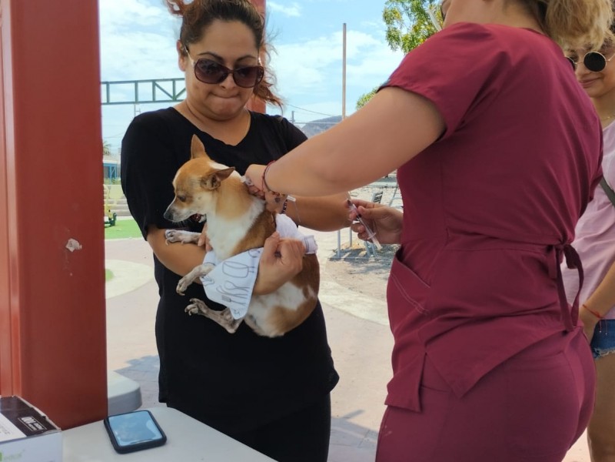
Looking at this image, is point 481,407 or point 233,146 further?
point 233,146

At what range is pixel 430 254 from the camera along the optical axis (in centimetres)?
104

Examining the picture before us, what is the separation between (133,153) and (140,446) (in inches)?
26.6

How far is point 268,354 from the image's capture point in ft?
4.66

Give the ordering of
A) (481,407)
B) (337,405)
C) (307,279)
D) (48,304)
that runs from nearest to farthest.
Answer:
(481,407)
(48,304)
(307,279)
(337,405)

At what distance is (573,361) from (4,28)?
132 centimetres

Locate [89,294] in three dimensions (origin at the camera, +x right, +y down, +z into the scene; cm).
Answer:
(-51, 15, 124)

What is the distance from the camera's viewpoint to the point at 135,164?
1316 millimetres

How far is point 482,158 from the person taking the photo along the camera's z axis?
3.17 ft

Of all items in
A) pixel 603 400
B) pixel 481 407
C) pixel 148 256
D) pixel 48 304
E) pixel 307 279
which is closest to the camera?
pixel 481 407

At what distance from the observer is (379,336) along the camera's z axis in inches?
211

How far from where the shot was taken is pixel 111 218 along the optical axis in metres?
14.1

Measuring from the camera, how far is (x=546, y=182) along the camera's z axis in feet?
3.20

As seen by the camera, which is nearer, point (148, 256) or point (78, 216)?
point (78, 216)

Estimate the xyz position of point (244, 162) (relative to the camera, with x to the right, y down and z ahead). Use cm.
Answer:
(-17, -19, 147)

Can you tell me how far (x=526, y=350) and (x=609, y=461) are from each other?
1.36 m

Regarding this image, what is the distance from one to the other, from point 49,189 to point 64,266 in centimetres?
17

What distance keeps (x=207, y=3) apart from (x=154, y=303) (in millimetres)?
5709

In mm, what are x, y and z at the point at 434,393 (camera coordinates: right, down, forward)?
(238, 304, 999)

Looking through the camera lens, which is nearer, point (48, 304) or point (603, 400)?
point (48, 304)

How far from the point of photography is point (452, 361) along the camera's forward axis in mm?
981

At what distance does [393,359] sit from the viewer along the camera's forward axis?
1.12 metres

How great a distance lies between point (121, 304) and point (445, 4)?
617 cm
